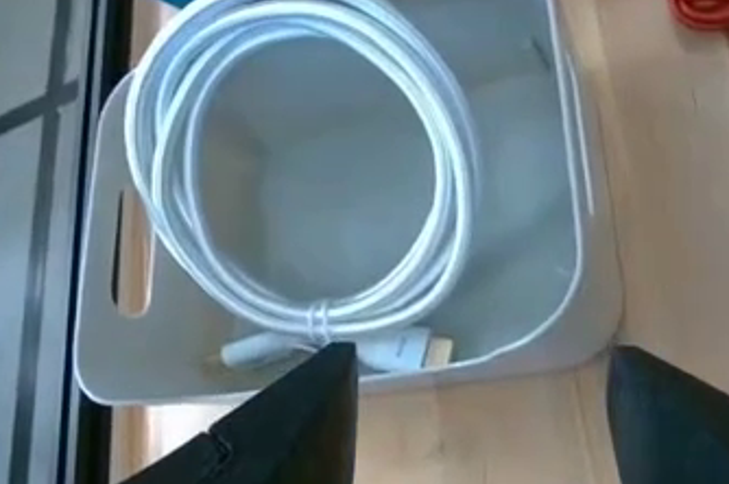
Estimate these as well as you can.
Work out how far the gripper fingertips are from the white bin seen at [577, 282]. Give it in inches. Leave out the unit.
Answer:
3.3
